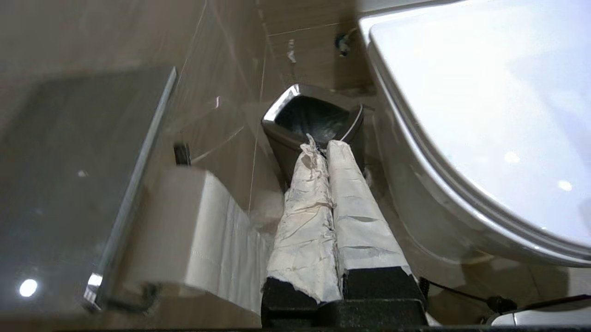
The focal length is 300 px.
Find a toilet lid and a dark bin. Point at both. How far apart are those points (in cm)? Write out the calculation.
Toilet lid: pixel (485, 68), depth: about 48.0 cm
Dark bin: pixel (310, 111), depth: about 80.9 cm
Gap across the image: about 26.5 cm
Depth gap = 80.9 - 48.0 = 32.9 cm
Total distance = sqrt(gap across the image^2 + depth gap^2) = sqrt(26.5^2 + 32.9^2) = 42.2 cm
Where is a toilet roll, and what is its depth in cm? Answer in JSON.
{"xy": [200, 251], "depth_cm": 24.4}
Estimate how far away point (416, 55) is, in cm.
53.4
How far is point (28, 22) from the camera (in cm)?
21.2
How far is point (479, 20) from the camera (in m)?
0.555
